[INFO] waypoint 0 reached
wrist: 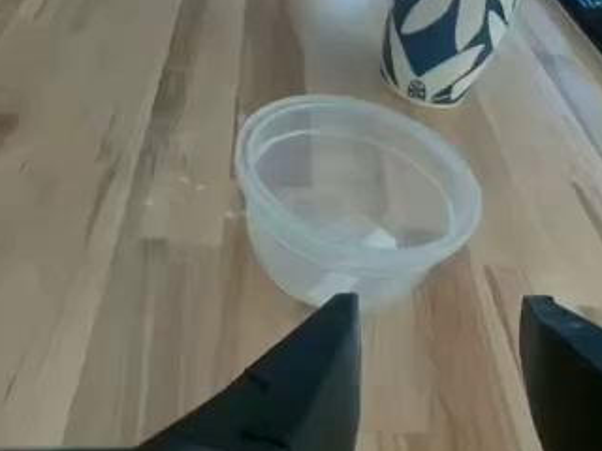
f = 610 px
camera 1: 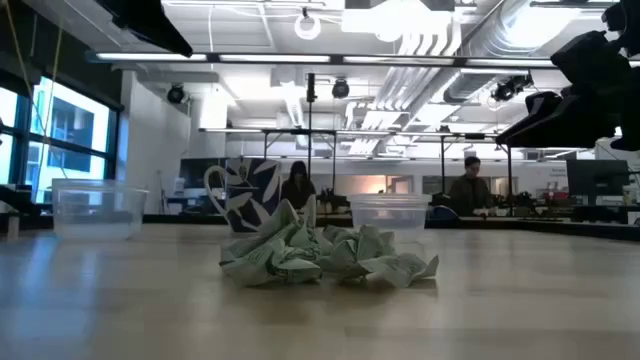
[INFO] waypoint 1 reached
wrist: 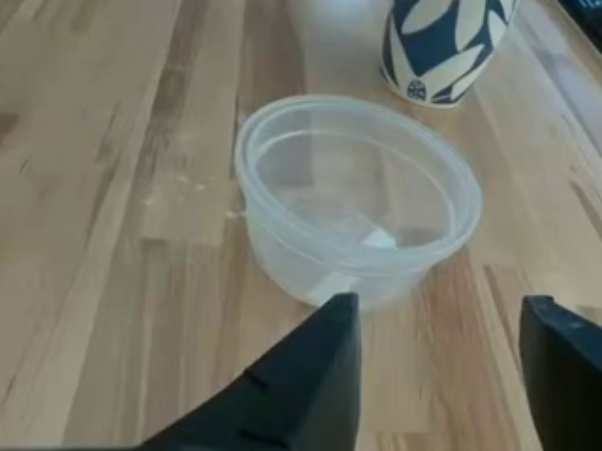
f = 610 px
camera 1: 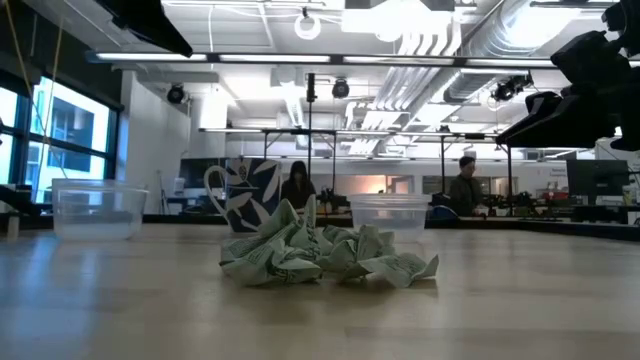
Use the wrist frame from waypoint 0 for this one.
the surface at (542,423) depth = 9.0 cm
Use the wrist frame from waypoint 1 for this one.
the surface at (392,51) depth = 40.9 cm
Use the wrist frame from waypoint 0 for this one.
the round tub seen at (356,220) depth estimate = 31.3 cm
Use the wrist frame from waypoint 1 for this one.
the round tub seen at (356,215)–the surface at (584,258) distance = 13.6 cm
